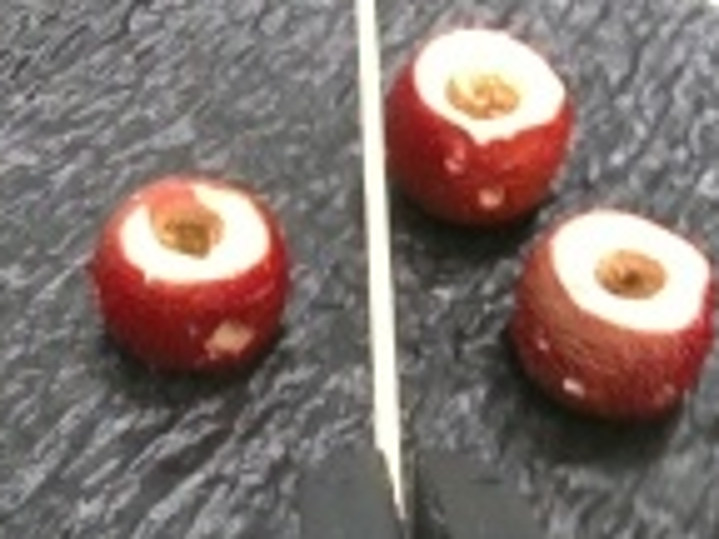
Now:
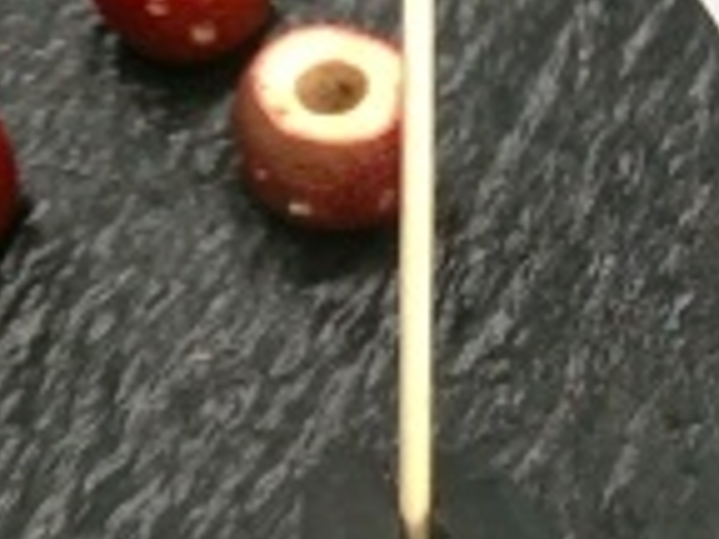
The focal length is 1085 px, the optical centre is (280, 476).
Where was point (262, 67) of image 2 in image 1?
[559, 240]
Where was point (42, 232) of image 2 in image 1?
[295, 357]
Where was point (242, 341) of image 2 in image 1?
hidden
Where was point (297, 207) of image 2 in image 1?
[571, 384]
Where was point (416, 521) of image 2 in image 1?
moved
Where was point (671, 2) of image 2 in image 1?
out of view
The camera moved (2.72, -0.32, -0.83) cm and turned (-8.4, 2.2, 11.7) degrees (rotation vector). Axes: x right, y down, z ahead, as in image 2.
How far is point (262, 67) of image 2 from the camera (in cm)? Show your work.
In image 1: (559, 240)
Lens distortion: small
Without the rotation = (559, 240) rotated by (8.4, -2.2, -11.7) degrees = (455, 20)
Disparity in x = 455 - 262 = 193 px
Pixels from centre = 455 - 280 = 175 px
Depth = (focal length * move right - pixels from centre * move ahead) / disparity = (1085 * 2.72 - 175 * (-0.83)) / 193 = (2951.2 - (-145.25)) / 193 = 3096.45 / 193 = 16.0 cm
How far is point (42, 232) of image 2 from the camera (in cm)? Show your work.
In image 1: (295, 357)
Lens distortion: small
Without the rotation = (295, 357) rotated by (8.4, -2.2, -11.7) degrees = (212, 197)
Disparity in x = 212 - 42 = 170 px
Pixels from centre = 212 - 280 = -68 px
Depth = (focal length * move right - pixels from centre * move ahead) / disparity = (1085 * 2.72 - (-68) * (-0.83)) / 170 = (2951.2 - 56.44) / 170 = 2894.76 / 170 = 17.0 cm
